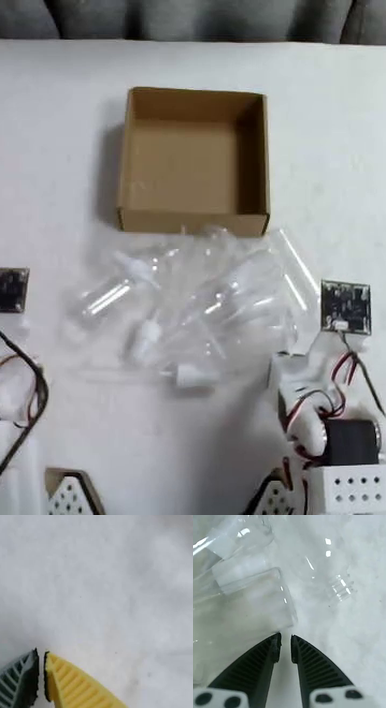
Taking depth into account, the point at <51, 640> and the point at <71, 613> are 1.6 cm apart.
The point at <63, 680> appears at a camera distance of 11.0 cm.
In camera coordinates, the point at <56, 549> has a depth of 14.6 cm.
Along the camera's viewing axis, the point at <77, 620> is 14.7 cm out.
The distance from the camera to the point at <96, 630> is 14.8 cm.
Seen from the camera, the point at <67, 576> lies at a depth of 14.6 cm.
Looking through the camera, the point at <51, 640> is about 14.4 cm away.
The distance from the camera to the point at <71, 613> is 14.6 cm.
